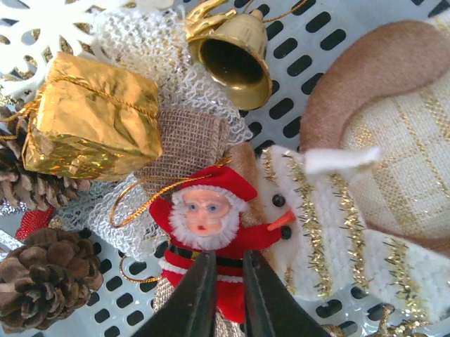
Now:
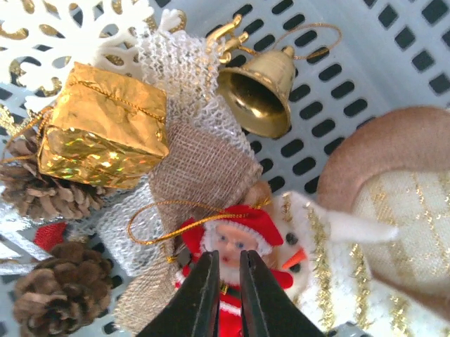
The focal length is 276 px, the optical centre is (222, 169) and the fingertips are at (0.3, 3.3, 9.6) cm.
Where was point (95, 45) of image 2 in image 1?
[64, 13]
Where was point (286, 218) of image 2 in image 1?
[269, 176]
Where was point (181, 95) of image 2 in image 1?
[156, 71]
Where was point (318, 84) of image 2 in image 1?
[305, 36]
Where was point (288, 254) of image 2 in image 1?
[275, 216]
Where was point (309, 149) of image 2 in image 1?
[299, 108]
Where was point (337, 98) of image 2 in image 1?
[327, 49]
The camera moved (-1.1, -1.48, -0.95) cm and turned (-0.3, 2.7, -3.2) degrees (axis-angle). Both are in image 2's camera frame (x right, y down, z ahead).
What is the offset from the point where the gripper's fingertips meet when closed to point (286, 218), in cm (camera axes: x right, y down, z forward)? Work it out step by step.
In image 1: (269, 176)
Lens distortion: small
With the camera's turn undone = (269, 176) rotated by (0.3, -2.7, 3.2) degrees = (255, 177)
Shift in y = 177 - 218 = -41 px
Pixels from centre = 177 - 169 = 8 px
Depth = (focal length * move down - pixels from centre * move ahead) / shift = (276 * (-1.48) - 8 * (-0.95)) / (-41) = (-408.48 - (-7.6)) / (-41) = -400.88 / (-41) = 9.8 cm
Right of the camera = (x - centre x) * depth / focal length = (286 - 222) * 9.8 / 276 = 2.3 cm
Down from the camera = (y - centre y) * depth / focal length = (218 - 169) * 9.8 / 276 = 1.7 cm
From the fingertips = (right, down, depth) - fingertips = (2.3, 1.7, 9.8) - (0.3, 3.3, 9.6) = (2.0, -1.6, 0.2) cm
Is that point where the fingertips would close? maybe
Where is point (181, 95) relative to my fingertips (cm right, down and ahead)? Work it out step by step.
In image 1: (156, 71)
Lens distortion: small
With the camera's turn undone = (156, 71) rotated by (0.3, -2.7, 3.2) degrees = (148, 64)
Shift in x = 148 - 181 = -33 px
Pixels from centre = 148 - 222 = -74 px
Depth = (focal length * move right - pixels from centre * move ahead) / shift = (276 * (-1.1) - (-74) * (-0.95)) / (-33) = (-303.6 - 70.3) / (-33) = -373.9 / (-33) = 11.3 cm
Right of the camera = (x - centre x) * depth / focal length = (181 - 222) * 11.3 / 276 = -1.7 cm
Down from the camera = (y - centre y) * depth / focal length = (95 - 169) * 11.3 / 276 = -3.0 cm
From the fingertips = (right, down, depth) - fingertips = (-1.7, -3.0, 11.3) - (0.3, 3.3, 9.6) = (-2.0, -6.3, 1.7) cm
Is that point where the fingertips would close? no
